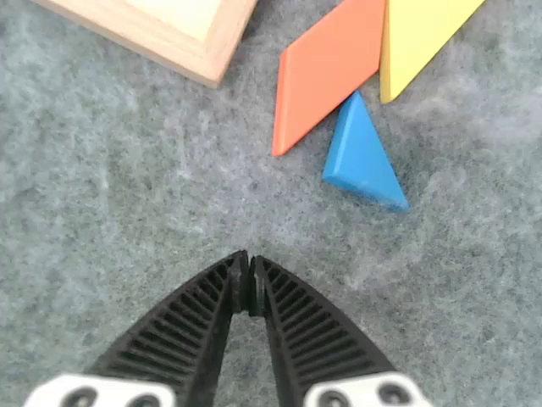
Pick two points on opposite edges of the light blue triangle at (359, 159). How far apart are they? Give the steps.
True span ~ 2.4 cm
Edges: (322, 176), (383, 149)
Apparent span = sqrt((383 - 322)**2 + (176 - 149)**2) = 67 px
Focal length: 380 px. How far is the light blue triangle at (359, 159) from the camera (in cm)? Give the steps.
Depth = focal length * true span / apparent span = 380 * 2.4 / 67 = 13.6 cm
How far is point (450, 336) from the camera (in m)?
0.15
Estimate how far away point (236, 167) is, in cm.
13.0
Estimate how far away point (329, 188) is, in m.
0.14
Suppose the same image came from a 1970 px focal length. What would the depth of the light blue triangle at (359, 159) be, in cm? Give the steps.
Depth = focal length * true span / apparent span = 1970 * 2.4 / 67 = 70.6 cm
